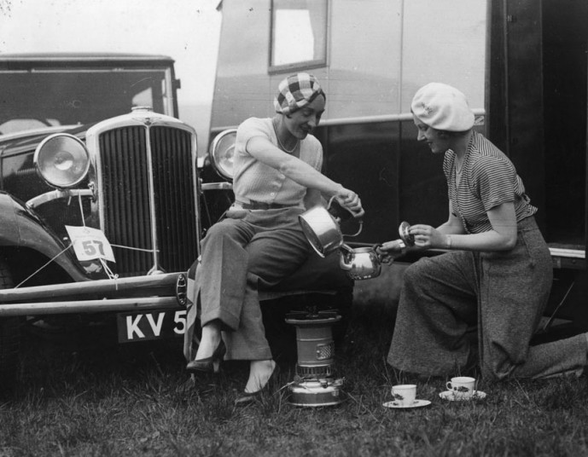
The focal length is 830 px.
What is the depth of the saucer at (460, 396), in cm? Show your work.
Edge pixels: (438, 396), (486, 395)
True size: about 19.0 cm
Size in the image = sqrt((486 - 438)^2 + (396 - 395)^2) = 48 px
Distance from the camera = focal length * true size / size in the image = 830 * 19.0 / 48 = 328.5 cm
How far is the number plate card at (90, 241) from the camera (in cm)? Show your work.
Edge pixels: (65, 225), (115, 261)
True size: about 28.7 cm
Size in the image = sqrt((115 - 65)^2 + (261 - 225)^2) = 62 px
Distance from the camera = focal length * true size / size in the image = 830 * 28.7 / 62 = 384.2 cm
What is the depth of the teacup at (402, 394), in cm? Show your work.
Edge pixels: (391, 395), (416, 395)
True size: about 9.6 cm
Size in the image = 416 - 391 = 25 px
Distance from the camera = focal length * true size / size in the image = 830 * 9.6 / 25 = 318.7 cm
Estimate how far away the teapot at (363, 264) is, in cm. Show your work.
Edge pixels: (339, 262), (381, 262)
True size: about 16.9 cm
Size in the image = 381 - 339 = 42 px
Distance from the camera = focal length * true size / size in the image = 830 * 16.9 / 42 = 334.0 cm
